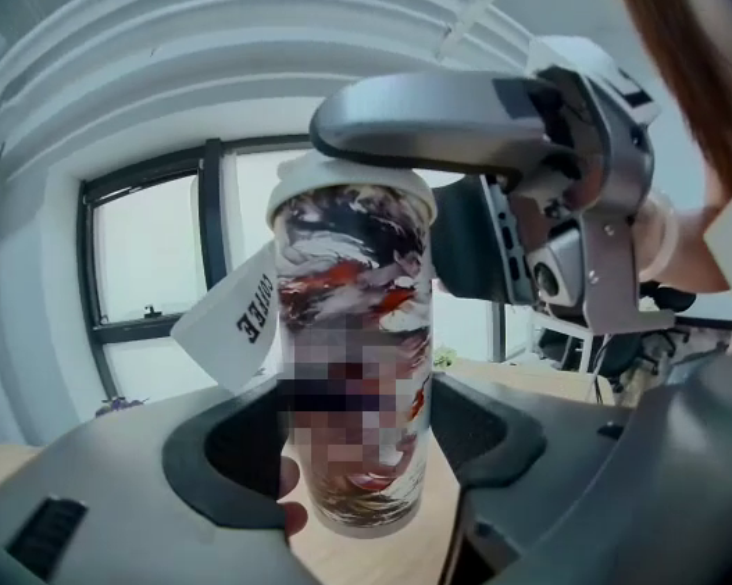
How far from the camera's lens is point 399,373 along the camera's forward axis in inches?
2.76

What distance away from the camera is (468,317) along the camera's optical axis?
4.394 ft

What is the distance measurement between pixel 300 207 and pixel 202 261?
1.109m

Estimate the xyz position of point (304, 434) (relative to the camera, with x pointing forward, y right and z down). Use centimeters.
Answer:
(7.2, -2.3, 5.6)

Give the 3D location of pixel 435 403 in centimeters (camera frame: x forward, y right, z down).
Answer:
(8.7, 3.1, 5.0)

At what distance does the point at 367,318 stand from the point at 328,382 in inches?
1.01

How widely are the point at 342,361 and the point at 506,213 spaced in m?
0.119

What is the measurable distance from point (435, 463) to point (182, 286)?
1.210 m

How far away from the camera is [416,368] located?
0.073 m

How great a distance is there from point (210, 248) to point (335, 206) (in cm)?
103.6

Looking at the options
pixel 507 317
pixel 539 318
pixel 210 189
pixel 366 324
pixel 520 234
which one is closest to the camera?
pixel 366 324

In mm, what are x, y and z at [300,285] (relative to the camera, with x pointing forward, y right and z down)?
(67, -21, -2)

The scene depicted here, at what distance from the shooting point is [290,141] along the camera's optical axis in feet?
2.919

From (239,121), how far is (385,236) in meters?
1.125

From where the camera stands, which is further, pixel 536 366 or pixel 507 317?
pixel 507 317

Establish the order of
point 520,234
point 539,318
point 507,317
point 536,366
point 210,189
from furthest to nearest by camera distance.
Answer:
point 507,317 > point 539,318 > point 210,189 > point 536,366 > point 520,234

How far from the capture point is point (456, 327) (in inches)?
51.52

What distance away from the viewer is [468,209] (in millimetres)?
121

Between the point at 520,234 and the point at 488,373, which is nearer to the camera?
the point at 520,234

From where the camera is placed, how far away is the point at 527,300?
0.357 ft

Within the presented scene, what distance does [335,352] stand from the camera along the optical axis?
2.62 inches

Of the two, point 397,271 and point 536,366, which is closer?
point 397,271

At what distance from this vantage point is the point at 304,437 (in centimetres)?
7.3
